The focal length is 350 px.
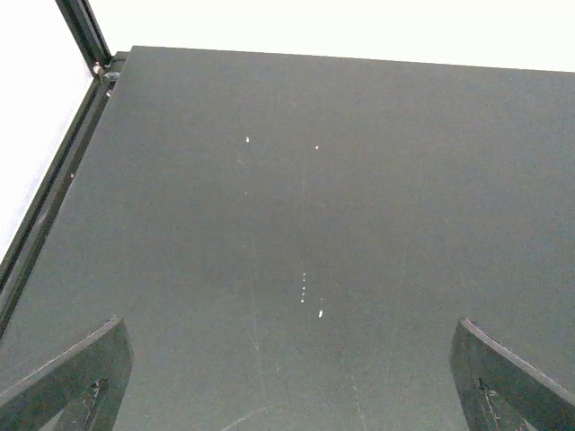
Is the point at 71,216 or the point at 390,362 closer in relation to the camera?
the point at 390,362

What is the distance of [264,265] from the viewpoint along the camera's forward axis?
1.152ft

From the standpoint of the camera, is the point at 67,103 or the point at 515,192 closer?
the point at 515,192

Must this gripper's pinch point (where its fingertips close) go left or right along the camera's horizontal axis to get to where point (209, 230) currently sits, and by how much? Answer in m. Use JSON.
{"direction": "left", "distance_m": 0.082}

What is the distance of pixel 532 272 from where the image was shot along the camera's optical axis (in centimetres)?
35.7

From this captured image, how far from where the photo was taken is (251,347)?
310 millimetres

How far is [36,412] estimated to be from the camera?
0.204 ft

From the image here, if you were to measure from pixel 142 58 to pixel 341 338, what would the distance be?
1.560 ft

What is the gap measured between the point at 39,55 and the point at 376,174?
1.442 feet

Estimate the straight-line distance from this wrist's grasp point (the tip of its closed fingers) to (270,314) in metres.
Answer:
0.24

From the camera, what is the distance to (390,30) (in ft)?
1.63

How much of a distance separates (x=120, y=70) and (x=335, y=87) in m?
0.31

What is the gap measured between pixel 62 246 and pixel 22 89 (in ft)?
0.67

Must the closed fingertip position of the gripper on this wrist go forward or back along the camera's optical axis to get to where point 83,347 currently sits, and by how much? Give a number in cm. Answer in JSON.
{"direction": "back", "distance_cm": 2.1}

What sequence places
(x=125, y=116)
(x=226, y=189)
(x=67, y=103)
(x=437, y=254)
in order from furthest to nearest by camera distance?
(x=67, y=103)
(x=125, y=116)
(x=226, y=189)
(x=437, y=254)

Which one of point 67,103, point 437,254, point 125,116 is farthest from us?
point 67,103

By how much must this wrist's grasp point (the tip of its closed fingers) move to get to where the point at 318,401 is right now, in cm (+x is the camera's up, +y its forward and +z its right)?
(-11.8, 19.3, 2.4)

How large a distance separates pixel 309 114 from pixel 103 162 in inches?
10.22

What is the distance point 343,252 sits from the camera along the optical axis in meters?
0.36

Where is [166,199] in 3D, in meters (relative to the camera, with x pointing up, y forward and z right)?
(0.020, 0.387, -0.133)

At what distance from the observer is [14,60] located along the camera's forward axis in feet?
1.30

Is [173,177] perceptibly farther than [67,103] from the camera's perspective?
No

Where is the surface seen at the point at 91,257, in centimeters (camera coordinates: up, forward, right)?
(-3.9, 34.9, -19.6)

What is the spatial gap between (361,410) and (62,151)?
0.46 m

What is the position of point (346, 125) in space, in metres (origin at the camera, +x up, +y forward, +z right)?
(0.120, 0.456, 0.075)

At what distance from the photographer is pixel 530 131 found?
0.46 meters

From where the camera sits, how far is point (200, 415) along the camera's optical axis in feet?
0.92
